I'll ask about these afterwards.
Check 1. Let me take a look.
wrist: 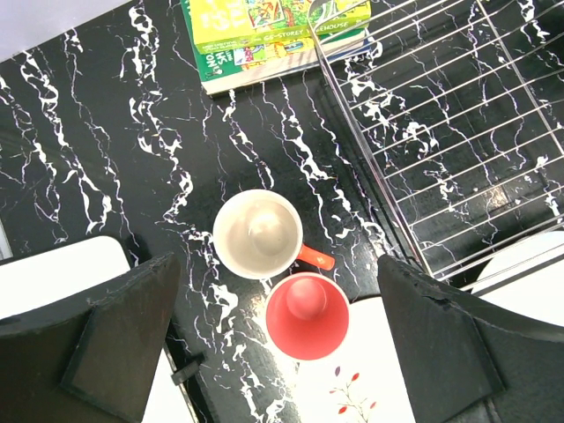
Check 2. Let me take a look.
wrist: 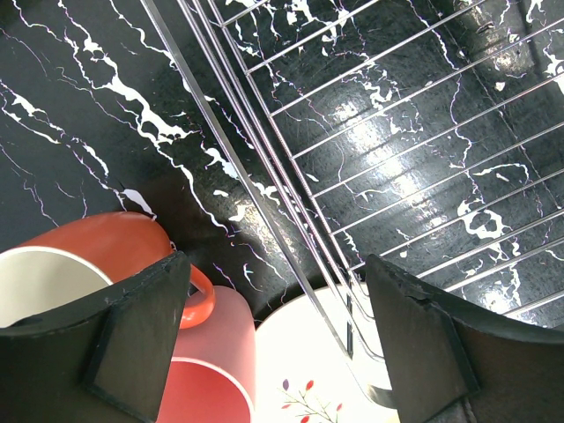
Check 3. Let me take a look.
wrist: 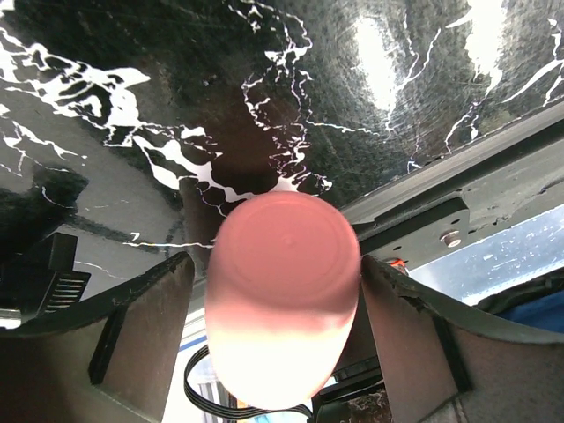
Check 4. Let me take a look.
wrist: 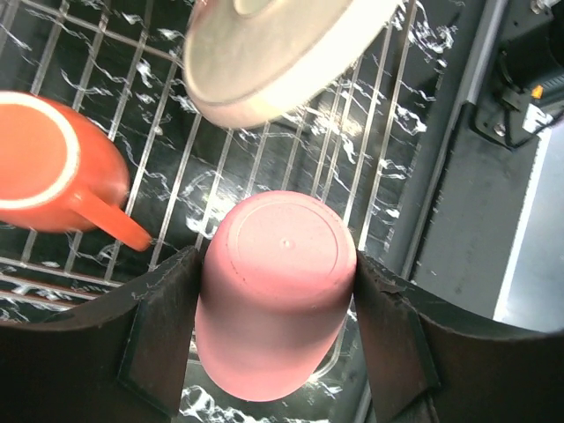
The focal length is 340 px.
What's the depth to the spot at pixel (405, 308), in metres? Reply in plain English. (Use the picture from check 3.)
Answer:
The spot at pixel (405, 308) has a depth from the camera of 0.098 metres.
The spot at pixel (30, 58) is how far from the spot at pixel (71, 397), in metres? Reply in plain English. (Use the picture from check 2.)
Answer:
The spot at pixel (71, 397) and the spot at pixel (30, 58) are 0.258 metres apart.
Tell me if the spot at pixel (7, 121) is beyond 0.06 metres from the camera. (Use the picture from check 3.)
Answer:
yes
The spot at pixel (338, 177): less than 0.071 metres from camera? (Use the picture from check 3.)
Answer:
no
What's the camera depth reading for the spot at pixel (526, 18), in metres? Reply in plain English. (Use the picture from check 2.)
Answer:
The estimated depth of the spot at pixel (526, 18) from the camera is 0.223 metres.
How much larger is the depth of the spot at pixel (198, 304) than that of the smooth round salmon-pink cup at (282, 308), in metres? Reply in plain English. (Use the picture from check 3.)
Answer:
Taking the smooth round salmon-pink cup at (282, 308) as the reference, the spot at pixel (198, 304) is farther away by 0.125 metres.
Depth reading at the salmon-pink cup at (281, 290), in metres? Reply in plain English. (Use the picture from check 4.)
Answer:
Looking through the camera, the salmon-pink cup at (281, 290) is about 0.111 metres away.
